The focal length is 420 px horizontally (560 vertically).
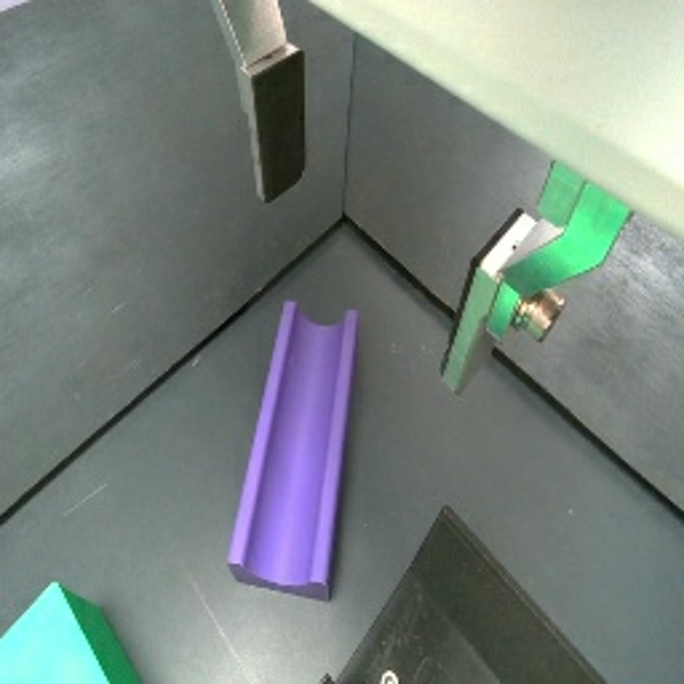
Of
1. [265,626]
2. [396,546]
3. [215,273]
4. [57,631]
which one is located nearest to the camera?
[57,631]

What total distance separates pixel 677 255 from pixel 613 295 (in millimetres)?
40

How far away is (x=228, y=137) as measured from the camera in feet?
1.125

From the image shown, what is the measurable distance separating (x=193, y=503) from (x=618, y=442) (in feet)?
0.981

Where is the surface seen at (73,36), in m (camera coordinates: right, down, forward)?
(-0.179, -0.160, 0.286)

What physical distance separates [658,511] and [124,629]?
35.4 centimetres

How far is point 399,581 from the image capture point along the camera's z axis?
26.4cm

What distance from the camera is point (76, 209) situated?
291 millimetres

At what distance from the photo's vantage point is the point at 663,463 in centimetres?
27.9

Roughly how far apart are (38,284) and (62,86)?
0.103 meters

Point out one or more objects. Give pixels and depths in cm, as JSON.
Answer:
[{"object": "fixture", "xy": [482, 615], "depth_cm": 23.7}, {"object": "board", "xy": [54, 642], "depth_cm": 20.6}]

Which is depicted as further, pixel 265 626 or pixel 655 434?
pixel 655 434

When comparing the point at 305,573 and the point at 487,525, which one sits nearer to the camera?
the point at 305,573

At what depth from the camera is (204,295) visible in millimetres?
340

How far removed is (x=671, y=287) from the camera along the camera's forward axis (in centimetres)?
27.8

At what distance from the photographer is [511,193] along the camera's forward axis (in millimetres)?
328

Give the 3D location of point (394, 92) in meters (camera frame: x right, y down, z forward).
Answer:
(0.055, -0.173, 0.379)

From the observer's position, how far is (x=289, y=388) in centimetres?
30.2
